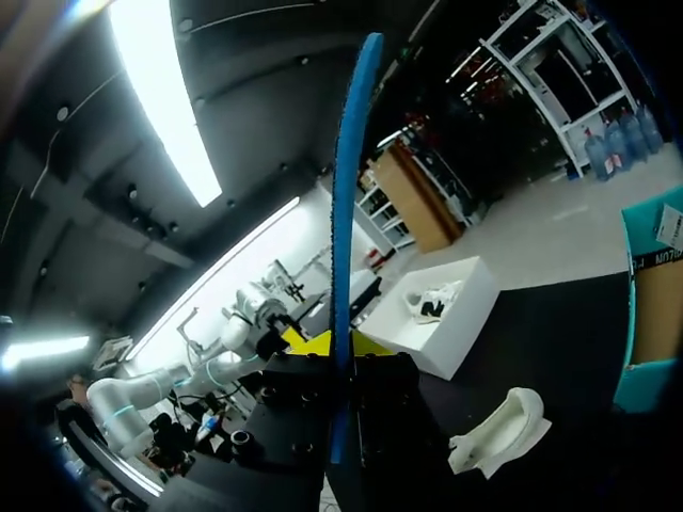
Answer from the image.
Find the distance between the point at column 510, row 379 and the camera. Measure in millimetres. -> around 298 mm
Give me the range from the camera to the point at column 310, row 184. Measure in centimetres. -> around 528.2 cm
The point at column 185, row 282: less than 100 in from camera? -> no
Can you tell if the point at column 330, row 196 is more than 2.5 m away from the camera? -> yes
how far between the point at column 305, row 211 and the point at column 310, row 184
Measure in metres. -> around 0.725 m
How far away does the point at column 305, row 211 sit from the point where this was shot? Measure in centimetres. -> around 516.5 cm
